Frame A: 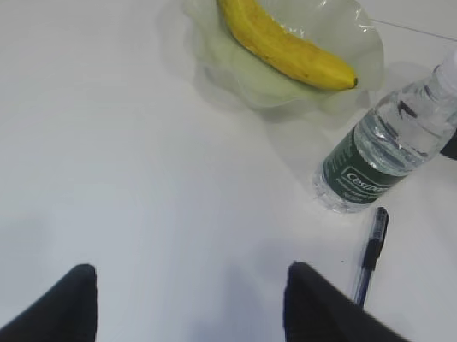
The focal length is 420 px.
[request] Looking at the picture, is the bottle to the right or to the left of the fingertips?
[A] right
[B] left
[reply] [A]
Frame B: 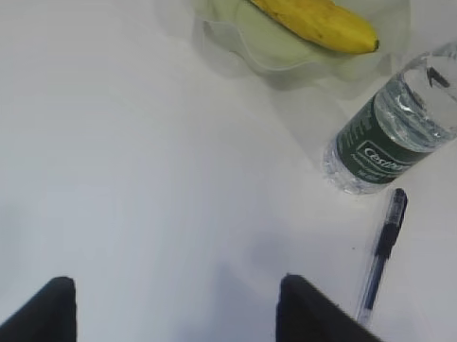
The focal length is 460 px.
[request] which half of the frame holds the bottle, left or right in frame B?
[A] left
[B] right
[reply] [B]
